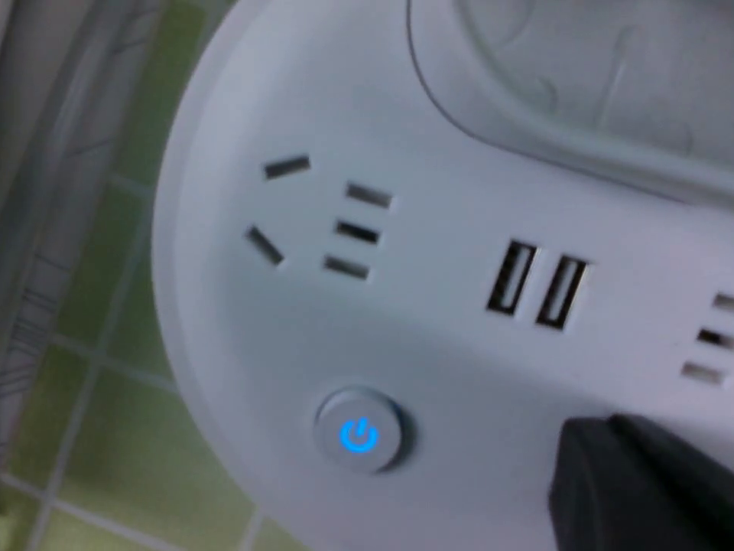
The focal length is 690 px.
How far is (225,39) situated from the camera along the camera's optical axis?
109mm

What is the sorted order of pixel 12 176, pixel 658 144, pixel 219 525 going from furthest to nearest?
pixel 219 525 → pixel 12 176 → pixel 658 144

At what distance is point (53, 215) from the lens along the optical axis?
14.3 cm

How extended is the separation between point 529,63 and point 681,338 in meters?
0.050

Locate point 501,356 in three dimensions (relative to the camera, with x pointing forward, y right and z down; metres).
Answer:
(0.115, 0.022, 0.013)

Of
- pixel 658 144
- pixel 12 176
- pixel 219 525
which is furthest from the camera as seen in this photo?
pixel 219 525

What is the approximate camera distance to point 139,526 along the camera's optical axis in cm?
16.1

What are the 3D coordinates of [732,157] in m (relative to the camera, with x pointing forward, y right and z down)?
(0.108, 0.056, -0.018)

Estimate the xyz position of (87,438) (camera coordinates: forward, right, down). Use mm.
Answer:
(156, -63, 37)

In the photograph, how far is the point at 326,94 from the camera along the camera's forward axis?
0.107 metres

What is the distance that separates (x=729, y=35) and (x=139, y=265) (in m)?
0.115

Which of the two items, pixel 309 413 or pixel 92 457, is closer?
pixel 309 413

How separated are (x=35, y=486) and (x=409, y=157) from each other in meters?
0.119

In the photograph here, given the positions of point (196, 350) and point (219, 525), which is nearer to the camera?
point (196, 350)

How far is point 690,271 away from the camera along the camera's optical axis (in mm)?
110

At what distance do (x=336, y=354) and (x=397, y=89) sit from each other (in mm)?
44

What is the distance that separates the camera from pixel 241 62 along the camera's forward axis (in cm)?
10.8

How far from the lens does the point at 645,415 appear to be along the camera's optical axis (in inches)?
4.56

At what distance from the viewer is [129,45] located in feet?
0.442

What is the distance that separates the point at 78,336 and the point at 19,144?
0.042 metres

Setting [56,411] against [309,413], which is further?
[56,411]

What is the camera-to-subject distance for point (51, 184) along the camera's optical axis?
0.141m

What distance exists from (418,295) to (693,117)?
0.050 m
